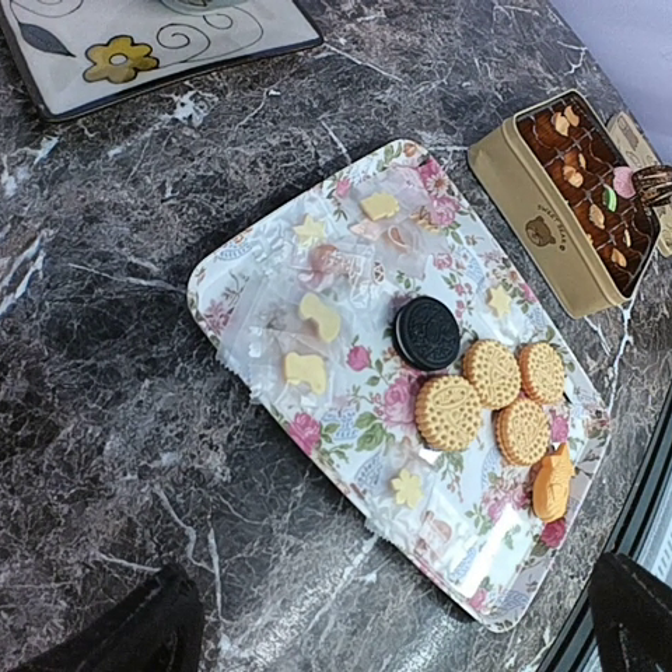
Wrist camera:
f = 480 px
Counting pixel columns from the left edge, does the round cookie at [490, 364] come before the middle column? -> no
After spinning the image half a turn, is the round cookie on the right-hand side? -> no
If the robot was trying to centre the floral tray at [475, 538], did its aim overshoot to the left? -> yes
